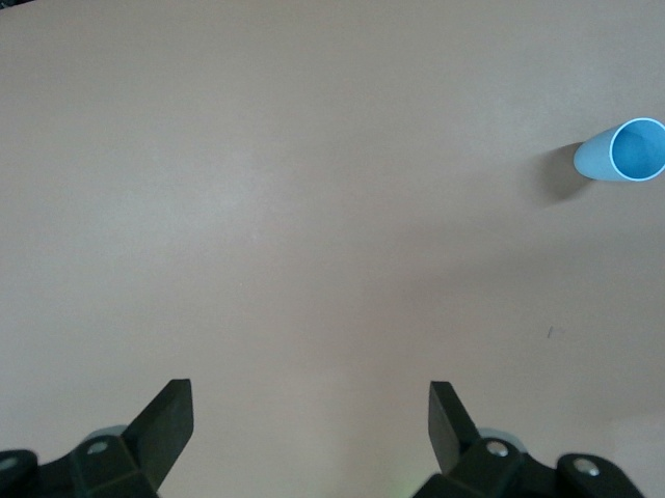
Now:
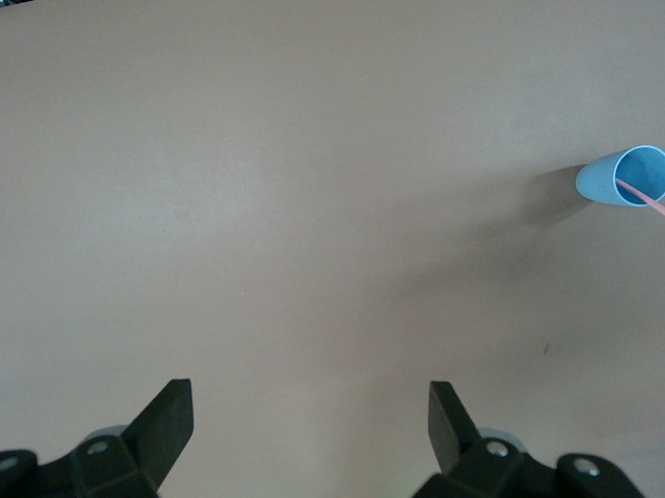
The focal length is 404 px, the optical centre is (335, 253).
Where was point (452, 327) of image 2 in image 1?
[453, 312]
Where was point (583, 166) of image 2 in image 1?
[581, 144]
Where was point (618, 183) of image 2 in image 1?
[616, 158]
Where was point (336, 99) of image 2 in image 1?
[327, 86]
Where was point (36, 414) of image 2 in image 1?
[44, 411]
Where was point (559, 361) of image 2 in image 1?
[564, 344]
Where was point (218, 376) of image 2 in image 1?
[220, 368]
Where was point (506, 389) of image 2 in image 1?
[511, 374]
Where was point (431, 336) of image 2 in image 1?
[432, 323]
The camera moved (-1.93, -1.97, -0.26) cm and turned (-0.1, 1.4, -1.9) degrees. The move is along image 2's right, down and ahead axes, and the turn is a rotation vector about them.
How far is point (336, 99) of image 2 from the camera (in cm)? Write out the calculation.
In image 1: (327, 86)
Lens distortion: small
With the camera's turn undone = (327, 86) rotated by (0.1, -1.4, 1.9) degrees = (323, 85)
Disparity in y = 85 - 99 = -14 px
Pixels from centre = 85 - 253 = -168 px
Depth = (focal length * move down - pixels from centre * move ahead) / disparity = (404 * (-1.97) - (-168) * (-0.26)) / (-14) = (-795.88 - 43.68) / (-14) = -839.56 / (-14) = 60.0 cm
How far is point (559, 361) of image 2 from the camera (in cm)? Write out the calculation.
In image 1: (564, 344)
Lens distortion: small
With the camera's turn undone = (564, 344) rotated by (0.1, -1.4, 1.9) degrees = (548, 349)
Disparity in y = 349 - 361 = -12 px
Pixels from centre = 349 - 253 = 96 px
Depth = (focal length * move down - pixels from centre * move ahead) / disparity = (404 * (-1.97) - 96 * (-0.26)) / (-12) = (-795.88 - (-24.96)) / (-12) = -770.92 / (-12) = 64.2 cm
